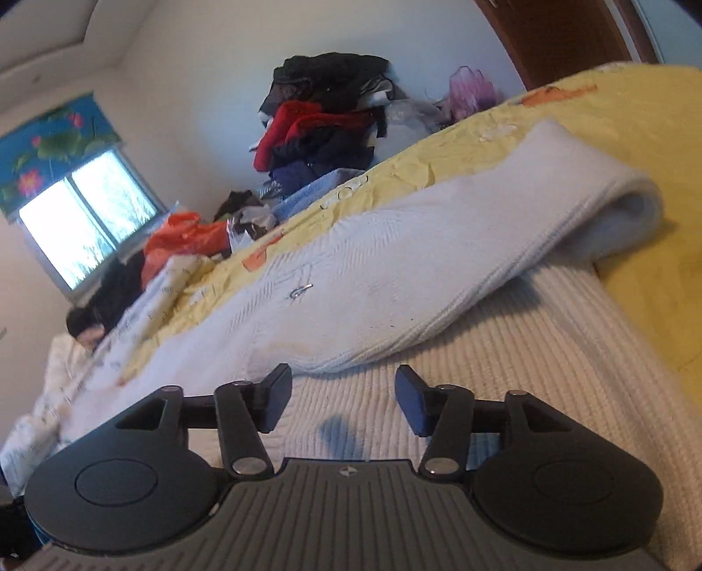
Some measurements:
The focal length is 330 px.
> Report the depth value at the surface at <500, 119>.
0.39 metres.
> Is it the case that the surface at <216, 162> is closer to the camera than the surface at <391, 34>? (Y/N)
N.
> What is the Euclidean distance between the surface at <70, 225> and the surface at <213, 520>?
2.59 metres.
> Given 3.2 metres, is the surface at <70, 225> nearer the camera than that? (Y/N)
Y.
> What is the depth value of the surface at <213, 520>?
0.04 metres.
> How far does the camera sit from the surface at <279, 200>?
1.64 metres.
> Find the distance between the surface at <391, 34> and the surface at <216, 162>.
1.75 metres.
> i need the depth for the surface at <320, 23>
1.60 metres.
